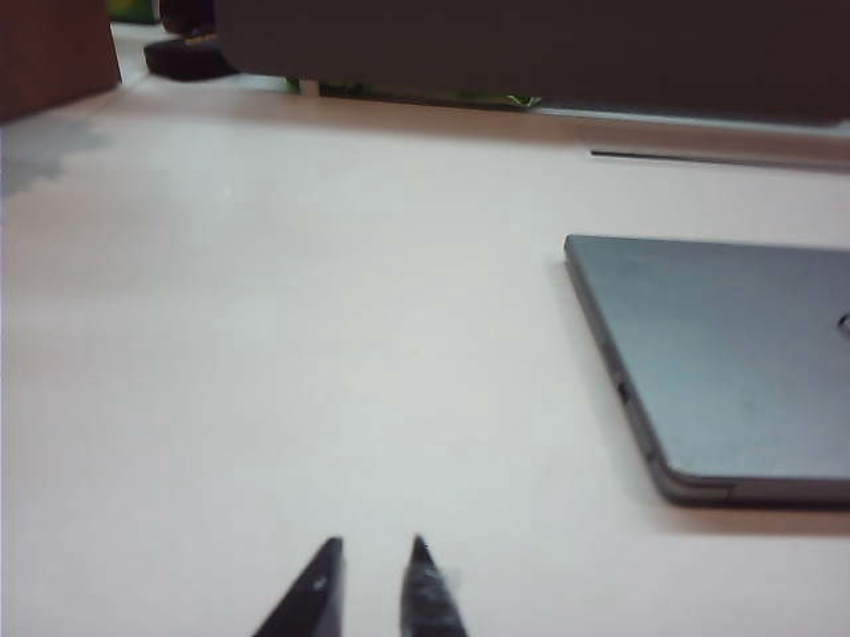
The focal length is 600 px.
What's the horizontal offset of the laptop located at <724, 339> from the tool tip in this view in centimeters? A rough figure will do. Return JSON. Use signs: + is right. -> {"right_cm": 17}
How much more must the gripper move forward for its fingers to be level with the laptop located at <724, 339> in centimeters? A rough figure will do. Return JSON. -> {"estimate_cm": 23}
